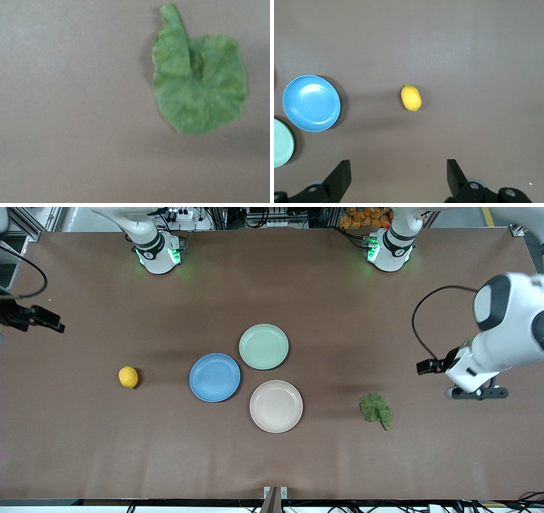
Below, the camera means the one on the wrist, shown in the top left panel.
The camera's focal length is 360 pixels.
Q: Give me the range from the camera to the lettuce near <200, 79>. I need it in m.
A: 0.412 m.
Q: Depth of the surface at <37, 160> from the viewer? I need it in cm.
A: 43.0 cm.
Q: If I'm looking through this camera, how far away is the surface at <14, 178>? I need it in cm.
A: 43.4 cm.
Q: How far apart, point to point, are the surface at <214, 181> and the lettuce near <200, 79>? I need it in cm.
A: 12.6 cm.
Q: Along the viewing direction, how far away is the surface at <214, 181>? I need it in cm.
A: 43.4 cm.
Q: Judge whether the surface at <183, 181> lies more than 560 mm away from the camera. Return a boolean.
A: False
